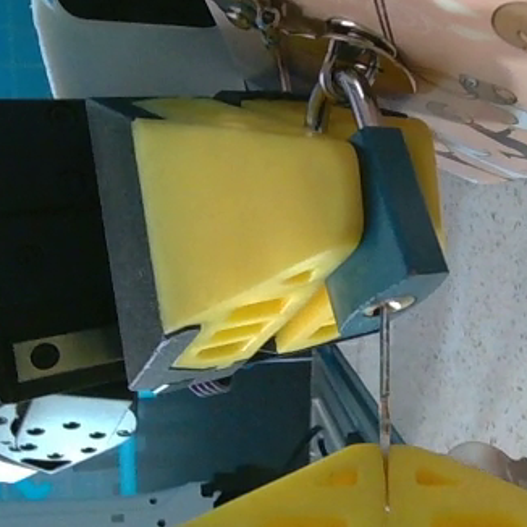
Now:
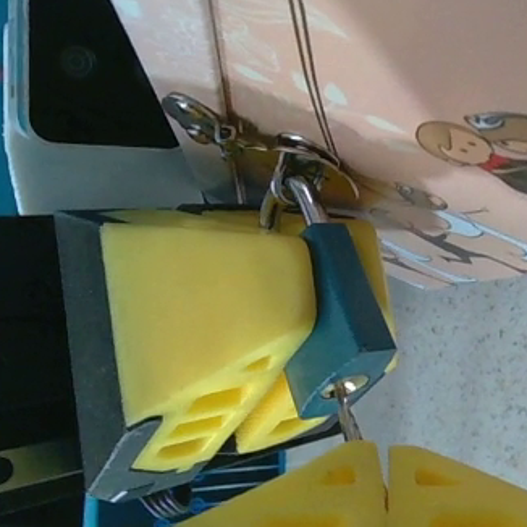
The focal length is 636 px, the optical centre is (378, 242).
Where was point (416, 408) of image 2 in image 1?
[465, 285]
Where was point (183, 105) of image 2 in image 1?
moved
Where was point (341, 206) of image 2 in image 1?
moved
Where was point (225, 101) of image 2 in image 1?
moved
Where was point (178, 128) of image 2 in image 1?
moved
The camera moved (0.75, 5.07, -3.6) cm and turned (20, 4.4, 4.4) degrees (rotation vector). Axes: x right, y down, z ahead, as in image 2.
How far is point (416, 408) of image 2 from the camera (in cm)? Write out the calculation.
Same point in image 1: (465, 285)
Lens distortion: small
Corrected for the turn = (465, 285) rotated by (-20, -4.4, -4.4) degrees = (433, 516)
Disparity in y = 516 − 408 = 108 px
Pixels from centre = 516 − 242 = 274 px
Depth = (focal length × move down − pixels from centre × move ahead) ÷ disparity = (636 × 5.07 − 274 × (-3.6)) ÷ 108 = (3224.52 − (-986.4)) ÷ 108 = 4210.92 ÷ 108 = 39.0 cm
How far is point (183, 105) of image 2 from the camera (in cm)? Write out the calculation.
Same point in image 1: it moved, so can't triangulate
Estimated depth ≈ 9.8 cm
